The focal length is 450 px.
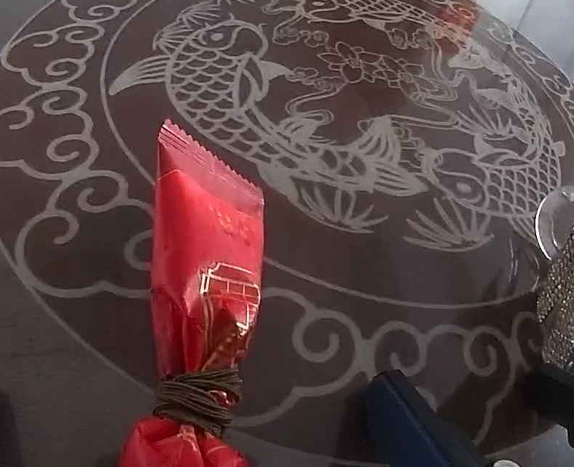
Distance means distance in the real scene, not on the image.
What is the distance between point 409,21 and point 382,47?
0.220 ft

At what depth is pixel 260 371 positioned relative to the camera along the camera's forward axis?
16.3 cm

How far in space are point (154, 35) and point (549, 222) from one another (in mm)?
278

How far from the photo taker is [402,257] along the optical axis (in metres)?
0.206

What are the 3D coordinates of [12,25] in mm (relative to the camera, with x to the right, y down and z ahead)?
(-188, -155, 251)

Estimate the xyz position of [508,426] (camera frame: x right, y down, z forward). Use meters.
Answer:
(0.106, 0.083, 0.172)

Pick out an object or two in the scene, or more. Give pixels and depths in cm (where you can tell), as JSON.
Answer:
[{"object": "pale carp design", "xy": [213, 81], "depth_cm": 24.7}, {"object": "brown cord", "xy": [197, 382]}]

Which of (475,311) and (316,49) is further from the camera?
(316,49)

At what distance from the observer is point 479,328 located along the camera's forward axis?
19.5 centimetres

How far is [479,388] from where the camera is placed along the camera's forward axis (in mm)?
179

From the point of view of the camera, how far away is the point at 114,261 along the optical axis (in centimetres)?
17.3

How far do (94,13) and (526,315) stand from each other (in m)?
0.331

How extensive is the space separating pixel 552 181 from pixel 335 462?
23.5cm

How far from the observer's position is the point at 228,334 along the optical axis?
137 mm

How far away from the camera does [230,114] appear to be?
0.233 m

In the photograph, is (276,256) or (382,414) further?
(276,256)

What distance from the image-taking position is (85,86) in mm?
227
